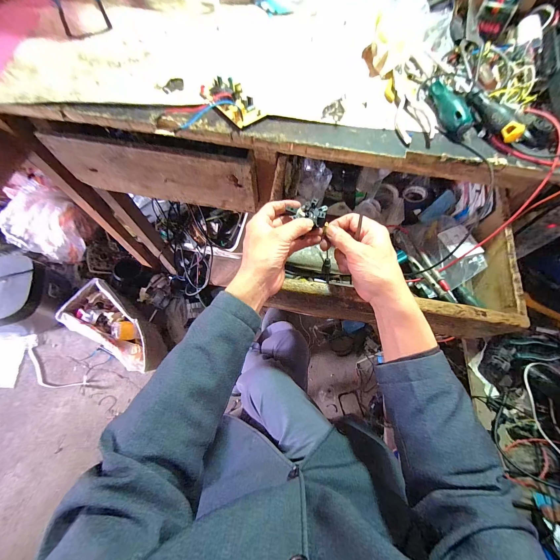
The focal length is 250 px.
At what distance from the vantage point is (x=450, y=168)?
0.391 m

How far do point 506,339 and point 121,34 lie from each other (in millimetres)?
992

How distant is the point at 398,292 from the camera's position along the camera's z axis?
29.8 centimetres

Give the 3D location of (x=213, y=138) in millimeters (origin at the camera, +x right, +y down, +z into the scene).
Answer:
(-96, -206, 364)

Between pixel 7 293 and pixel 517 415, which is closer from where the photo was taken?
pixel 517 415

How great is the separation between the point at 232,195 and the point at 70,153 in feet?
1.037

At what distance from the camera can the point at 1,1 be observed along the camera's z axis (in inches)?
17.32

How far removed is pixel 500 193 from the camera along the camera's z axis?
1.380 ft

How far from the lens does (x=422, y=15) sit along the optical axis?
16.27 inches

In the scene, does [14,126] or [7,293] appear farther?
[7,293]

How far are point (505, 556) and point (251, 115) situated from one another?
1.758 ft

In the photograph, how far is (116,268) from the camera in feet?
3.628

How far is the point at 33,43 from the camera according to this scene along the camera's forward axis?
0.427 meters

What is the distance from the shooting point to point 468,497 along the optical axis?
250 mm

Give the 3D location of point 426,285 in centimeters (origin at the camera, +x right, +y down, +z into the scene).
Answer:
(25.6, 1.0, 43.7)

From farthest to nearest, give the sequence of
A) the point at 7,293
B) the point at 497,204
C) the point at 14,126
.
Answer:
the point at 7,293
the point at 14,126
the point at 497,204

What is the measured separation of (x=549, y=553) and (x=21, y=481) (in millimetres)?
1369

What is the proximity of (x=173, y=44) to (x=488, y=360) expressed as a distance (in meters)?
0.906

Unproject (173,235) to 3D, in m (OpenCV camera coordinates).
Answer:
(-0.401, -0.165, 0.937)

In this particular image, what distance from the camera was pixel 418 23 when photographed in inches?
16.07

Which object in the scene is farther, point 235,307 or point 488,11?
point 488,11

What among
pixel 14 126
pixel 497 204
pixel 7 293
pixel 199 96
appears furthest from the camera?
pixel 7 293

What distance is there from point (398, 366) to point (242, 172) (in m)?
0.394
